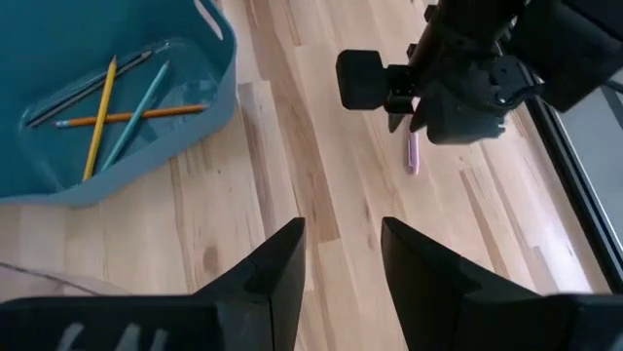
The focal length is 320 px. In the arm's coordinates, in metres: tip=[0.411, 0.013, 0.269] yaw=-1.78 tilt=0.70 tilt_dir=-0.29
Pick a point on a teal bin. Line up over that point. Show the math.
Teal bin: at (63, 35)
Where the gripper would land: (310, 269)
Offset right in the picture ≈ -0.283 m
Offset up in the picture ≈ 0.247 m
Picture right, in the arm's axes = (cos(yaw), sin(yaw)) = (cos(-1.78), sin(-1.78)) = (-0.208, -0.978)
Picture up, in the arm's axes = (-sin(yaw), cos(yaw)) = (0.978, -0.208)
Move = offset right × picture right + offset up × picture up = -0.283 × (-0.208, -0.978) + 0.247 × (0.978, -0.208) = (0.300, 0.225) m
Target = tip + move = (0.411, 0.013) + (0.300, 0.225) = (0.711, 0.238) m
Length of the move = √(0.300² + 0.225²) = 0.375 m
Lined up to begin with (within 0.02 m)? 0.375 ≥ 0.02, so no
